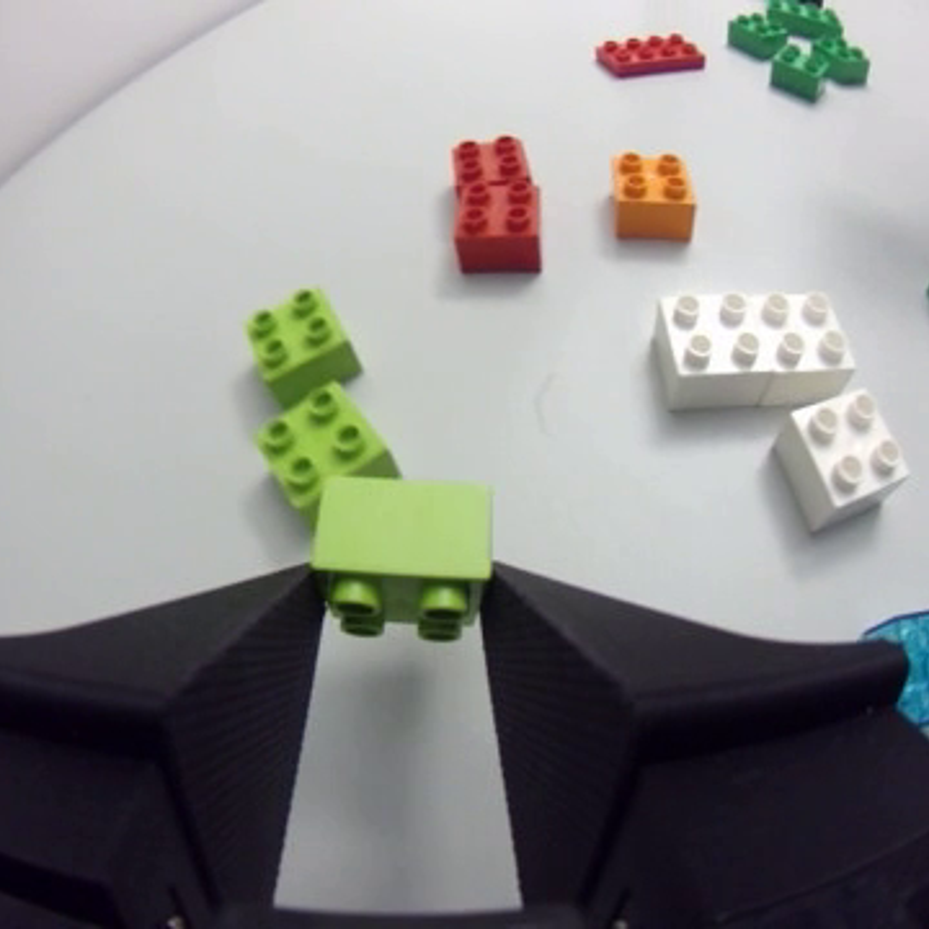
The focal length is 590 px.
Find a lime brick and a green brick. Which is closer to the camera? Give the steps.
Lime brick: at (300, 339), depth ≈ 19.5 cm
Green brick: at (403, 532), depth ≈ 10.3 cm
Compare the depths: 10.3 < 19.5
Answer: green brick
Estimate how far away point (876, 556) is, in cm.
12.6
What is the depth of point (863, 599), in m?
0.12
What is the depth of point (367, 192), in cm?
26.4
